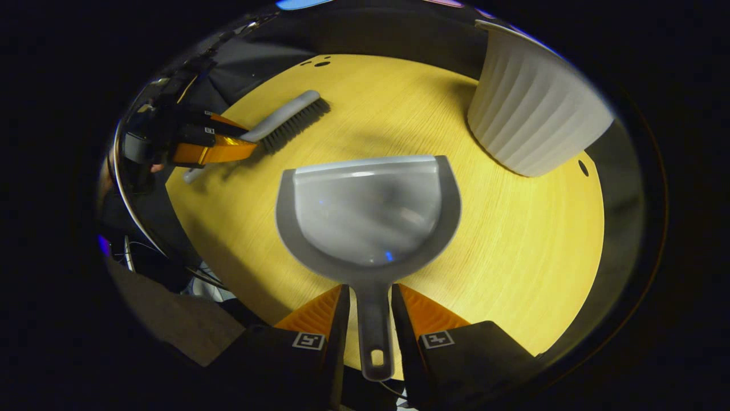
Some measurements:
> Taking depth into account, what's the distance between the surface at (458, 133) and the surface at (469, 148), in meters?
They're about 0.03 meters apart.
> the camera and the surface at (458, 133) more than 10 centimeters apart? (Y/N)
Y
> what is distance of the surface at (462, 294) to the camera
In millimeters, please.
167 millimeters, roughly.
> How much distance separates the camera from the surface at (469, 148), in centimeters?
The depth is 22 centimeters.
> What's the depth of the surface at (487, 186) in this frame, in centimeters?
Around 20 centimeters.
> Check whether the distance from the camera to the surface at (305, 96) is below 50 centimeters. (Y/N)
Y
